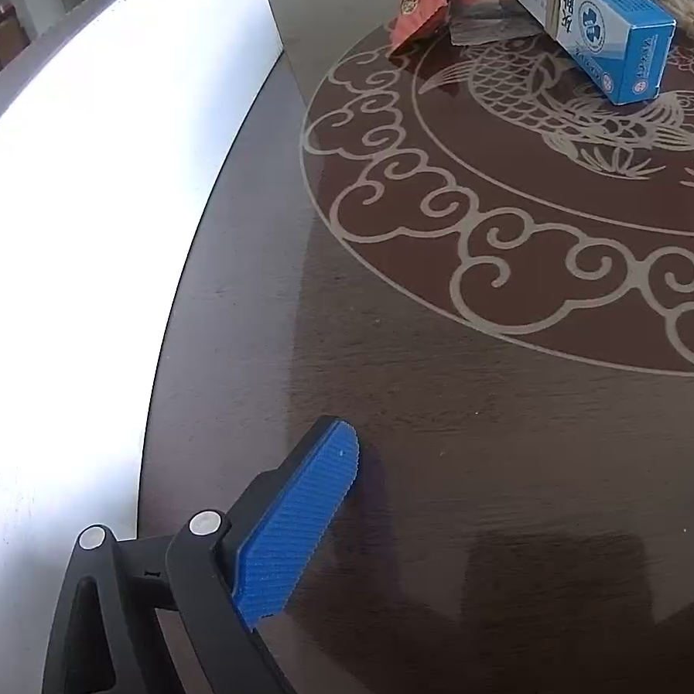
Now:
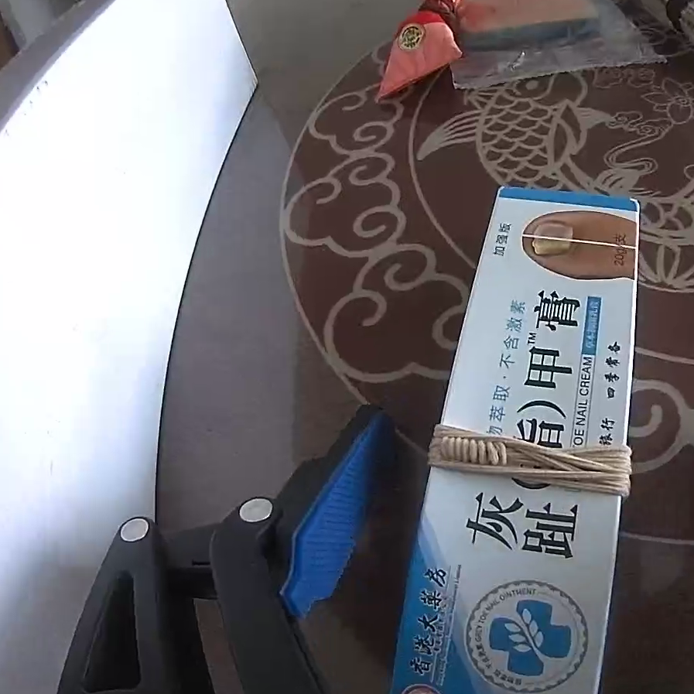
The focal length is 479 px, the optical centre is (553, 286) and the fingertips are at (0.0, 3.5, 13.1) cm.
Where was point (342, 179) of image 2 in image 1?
[354, 109]
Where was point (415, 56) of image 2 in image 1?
[414, 18]
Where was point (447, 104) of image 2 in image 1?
[446, 57]
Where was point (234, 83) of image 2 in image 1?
[262, 45]
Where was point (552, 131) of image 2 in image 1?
[532, 73]
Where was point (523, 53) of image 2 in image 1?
[511, 20]
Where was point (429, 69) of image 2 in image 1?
[427, 28]
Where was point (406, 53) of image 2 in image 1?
[407, 17]
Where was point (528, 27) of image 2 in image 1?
[517, 0]
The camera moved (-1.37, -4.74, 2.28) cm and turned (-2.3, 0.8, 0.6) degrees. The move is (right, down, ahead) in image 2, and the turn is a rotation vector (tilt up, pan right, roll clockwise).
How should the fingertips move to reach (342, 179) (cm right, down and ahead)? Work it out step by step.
Same point in image 1: (354, 109)
Lens distortion: too large to triangulate
Depth ≈ 17.1 cm
Right of the camera ≈ -8.3 cm
Down from the camera ≈ -4.2 cm
From the fingertips = (right, down, depth) - fingertips = (-8.3, -4.2, 17.1) - (0.0, 3.5, 13.1) = (-8.3, -7.7, 4.0) cm
Would closing now pinch that exact spot? no
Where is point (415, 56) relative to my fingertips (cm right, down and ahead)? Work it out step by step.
Same point in image 1: (414, 18)
Lens distortion: too large to triangulate
Depth ≈ 18.6 cm
Right of the camera ≈ -6.1 cm
Down from the camera ≈ -10.1 cm
From the fingertips = (right, down, depth) - fingertips = (-6.1, -10.1, 18.6) - (0.0, 3.5, 13.1) = (-6.1, -13.6, 5.5) cm
Would closing now pinch that exact spot? no
